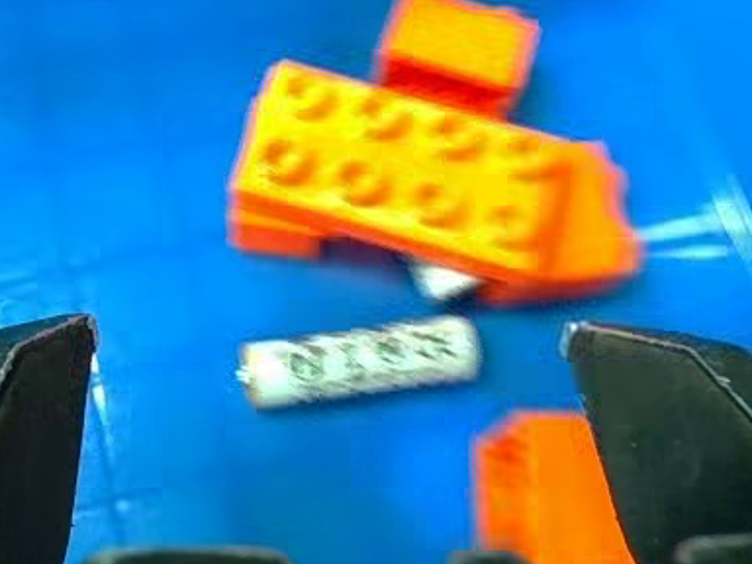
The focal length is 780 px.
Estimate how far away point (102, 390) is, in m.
0.156
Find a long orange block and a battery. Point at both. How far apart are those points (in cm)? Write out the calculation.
Long orange block: at (351, 159), depth: about 14.5 cm
Battery: at (402, 355), depth: about 14.9 cm
Offset across the image: about 3.8 cm
Depth offset = 14.9 - 14.5 = 0.4 cm
Straight-line distance = sqrt(offset across the image^2 + depth offset^2) = sqrt(3.8^2 + 0.4^2) = 3.8 cm
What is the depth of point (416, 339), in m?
0.151
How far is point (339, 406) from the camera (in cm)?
15.7
